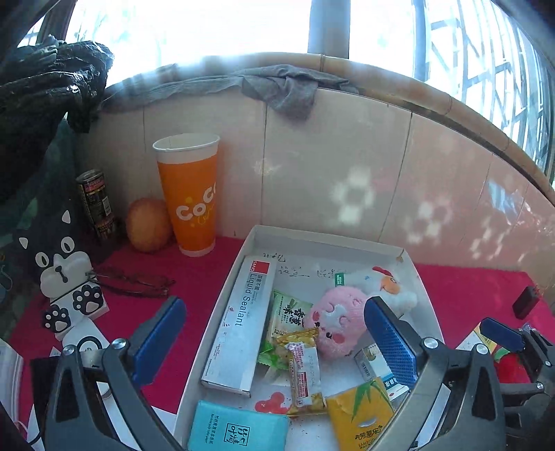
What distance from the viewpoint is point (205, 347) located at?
16.6cm

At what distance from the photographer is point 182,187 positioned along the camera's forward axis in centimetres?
23.3

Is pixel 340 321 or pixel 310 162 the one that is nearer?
pixel 340 321

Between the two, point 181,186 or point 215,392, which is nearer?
point 215,392

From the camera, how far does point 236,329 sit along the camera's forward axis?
0.624 feet

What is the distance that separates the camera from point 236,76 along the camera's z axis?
22.3cm

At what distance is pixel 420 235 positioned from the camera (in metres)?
0.313

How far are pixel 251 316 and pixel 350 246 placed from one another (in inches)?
7.59

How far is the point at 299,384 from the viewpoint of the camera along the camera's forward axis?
0.487ft

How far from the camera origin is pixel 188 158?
0.212 meters

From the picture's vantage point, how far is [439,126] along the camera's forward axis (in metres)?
0.212

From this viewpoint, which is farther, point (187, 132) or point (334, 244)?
point (334, 244)

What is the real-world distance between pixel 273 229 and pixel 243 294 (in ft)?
0.409

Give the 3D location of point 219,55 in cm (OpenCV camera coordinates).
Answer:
(-7.9, -25.7, 21.7)

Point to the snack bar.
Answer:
(305, 368)

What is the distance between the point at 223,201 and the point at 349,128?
0.214 m

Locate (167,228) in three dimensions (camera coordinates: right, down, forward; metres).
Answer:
(-0.162, -0.010, 0.293)

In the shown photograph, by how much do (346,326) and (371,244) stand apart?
17.7 cm
